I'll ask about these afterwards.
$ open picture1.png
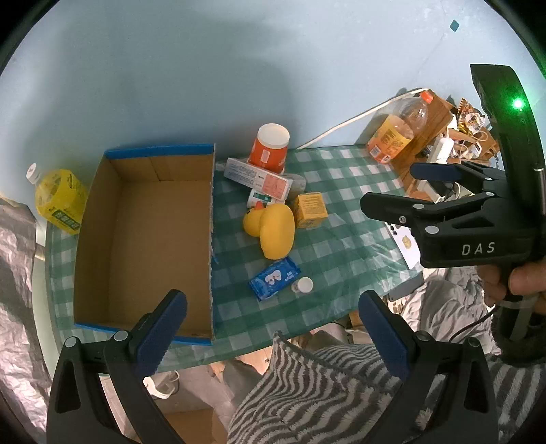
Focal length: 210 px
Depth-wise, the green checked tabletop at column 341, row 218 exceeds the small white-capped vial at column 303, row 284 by 7.4 centimeters.
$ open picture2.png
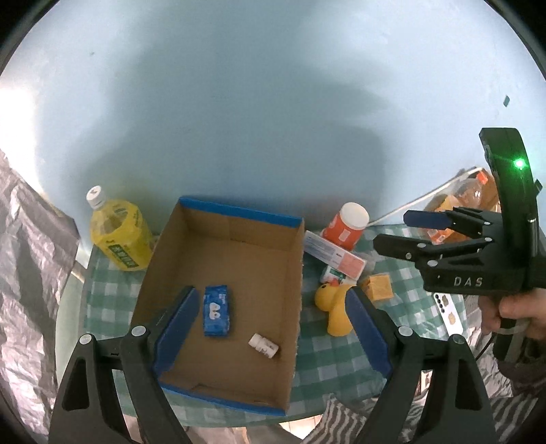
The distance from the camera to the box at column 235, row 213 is 36.8 centimeters.
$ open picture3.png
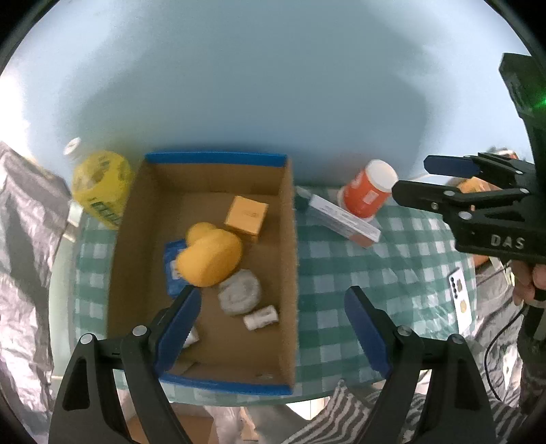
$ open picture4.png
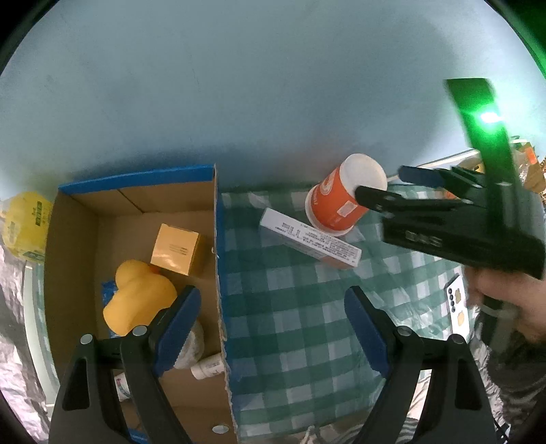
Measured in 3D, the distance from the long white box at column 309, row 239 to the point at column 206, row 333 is 17.8 centimeters.
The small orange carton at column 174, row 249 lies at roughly 21.0 centimeters from the camera.
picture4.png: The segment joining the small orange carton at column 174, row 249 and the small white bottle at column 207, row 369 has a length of 14.8 centimeters.
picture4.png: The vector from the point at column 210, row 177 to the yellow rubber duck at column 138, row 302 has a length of 15.3 centimeters.
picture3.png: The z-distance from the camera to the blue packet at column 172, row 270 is 28.6 centimeters.
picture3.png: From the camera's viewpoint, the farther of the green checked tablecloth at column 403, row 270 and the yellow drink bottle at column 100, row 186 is the green checked tablecloth.
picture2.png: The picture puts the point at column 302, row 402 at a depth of 25.5 centimeters.
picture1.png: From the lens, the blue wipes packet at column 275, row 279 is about 33.2 centimeters away.
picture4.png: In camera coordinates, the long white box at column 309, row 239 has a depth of 24.5 centimeters.
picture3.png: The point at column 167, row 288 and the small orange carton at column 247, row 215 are 16.5 centimeters apart.
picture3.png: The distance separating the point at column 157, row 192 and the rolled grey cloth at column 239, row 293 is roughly 22.6 centimeters.
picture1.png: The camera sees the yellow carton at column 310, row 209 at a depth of 35.1 centimeters.
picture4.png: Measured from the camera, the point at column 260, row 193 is 30.4 centimeters away.
